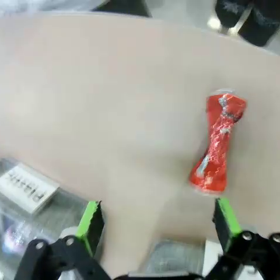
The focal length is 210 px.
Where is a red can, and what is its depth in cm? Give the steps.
Position in the image: (218, 146)
Opposite edges: (204, 192), (228, 94)
Size in pixels = √((228 - 204)² + (192 - 94)²) = 101 px
True size ≈ 12.0 cm
Depth = focal length × true size / size in pixels = 210 × 12.0 / 101 = 25.0 cm
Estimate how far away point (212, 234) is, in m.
0.298
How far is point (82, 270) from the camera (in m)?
0.074
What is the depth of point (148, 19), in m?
0.287
